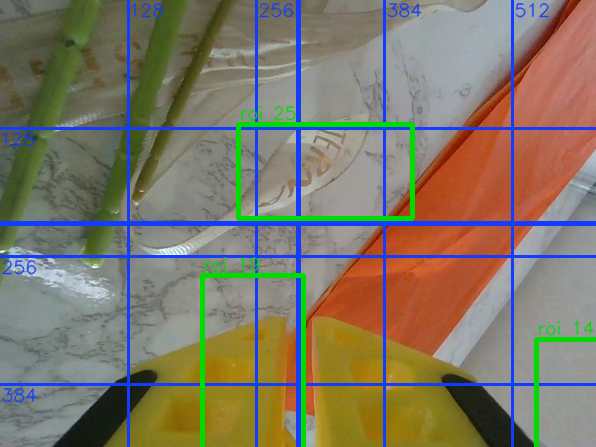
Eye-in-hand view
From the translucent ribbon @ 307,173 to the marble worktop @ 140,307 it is 7.8 cm.
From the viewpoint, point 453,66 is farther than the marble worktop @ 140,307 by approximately 6.0 cm.
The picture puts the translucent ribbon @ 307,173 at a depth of 14.2 cm.
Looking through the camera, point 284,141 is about 13.5 cm away.
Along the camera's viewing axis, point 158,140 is 10.3 cm out.
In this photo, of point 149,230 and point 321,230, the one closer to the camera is point 149,230.
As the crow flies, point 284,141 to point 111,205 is 6.4 cm.
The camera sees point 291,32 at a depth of 11.6 cm.
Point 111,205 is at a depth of 10.1 cm.
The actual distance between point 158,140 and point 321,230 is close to 9.5 cm.
